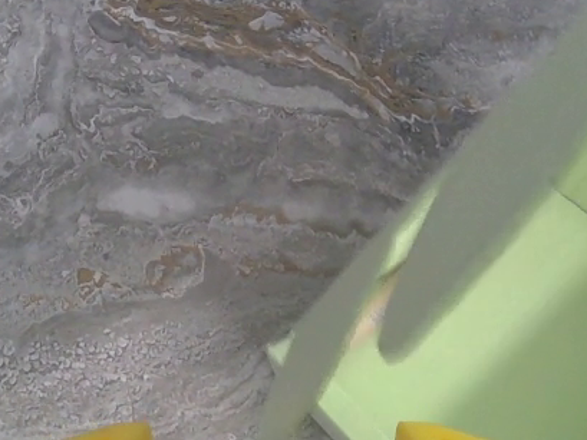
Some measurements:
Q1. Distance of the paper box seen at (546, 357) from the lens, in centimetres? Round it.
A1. 22 centimetres

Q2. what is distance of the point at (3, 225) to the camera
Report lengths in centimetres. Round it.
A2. 18 centimetres

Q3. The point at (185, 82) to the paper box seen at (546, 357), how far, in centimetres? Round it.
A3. 17 centimetres

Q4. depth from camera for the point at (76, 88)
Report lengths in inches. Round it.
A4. 8 inches

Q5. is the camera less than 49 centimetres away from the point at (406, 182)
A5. Yes

